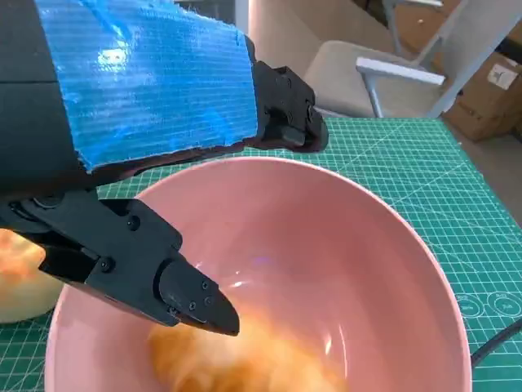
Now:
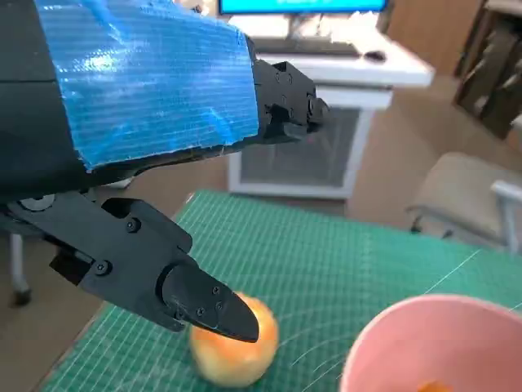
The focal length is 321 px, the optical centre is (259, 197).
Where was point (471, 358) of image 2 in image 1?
[273, 217]
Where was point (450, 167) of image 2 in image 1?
[329, 54]
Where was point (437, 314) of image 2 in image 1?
[223, 179]
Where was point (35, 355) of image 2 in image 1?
out of view
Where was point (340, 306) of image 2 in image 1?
hidden
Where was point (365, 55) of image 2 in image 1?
out of view
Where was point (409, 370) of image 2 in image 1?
[216, 246]
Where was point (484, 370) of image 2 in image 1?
[286, 225]
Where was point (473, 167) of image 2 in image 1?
[350, 50]
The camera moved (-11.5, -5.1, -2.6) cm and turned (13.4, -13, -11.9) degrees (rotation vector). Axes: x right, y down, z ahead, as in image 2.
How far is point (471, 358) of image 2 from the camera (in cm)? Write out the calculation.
In image 1: (273, 217)
Lens distortion: small
Without the rotation = (273, 217) rotated by (-13.4, 13, 11.9) degrees = (337, 308)
Disparity in x = 337 − 471 = -134 px
Pixels from centre = 337 − 259 = 78 px
Depth = (focal length × move right − pixels from centre × move ahead) ÷ disparity = (321 × (-11.5) − 78 × (-2.6)) ÷ (-134) = (-3691.5 − (-202.8)) ÷ (-134) = -3488.7 ÷ (-134) = 26.0 cm
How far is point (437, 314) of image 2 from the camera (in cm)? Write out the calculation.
In image 1: (223, 179)
Lens distortion: small
Without the rotation = (223, 179) rotated by (-13.4, 13, 11.9) degrees = (293, 255)
Disparity in x = 293 − 437 = -144 px
Pixels from centre = 293 − 259 = 34 px
Depth = (focal length × move right − pixels from centre × move ahead) ÷ disparity = (321 × (-11.5) − 34 × (-2.6)) ÷ (-144) = (-3691.5 − (-88.4)) ÷ (-144) = -3603.1 ÷ (-144) = 25.0 cm
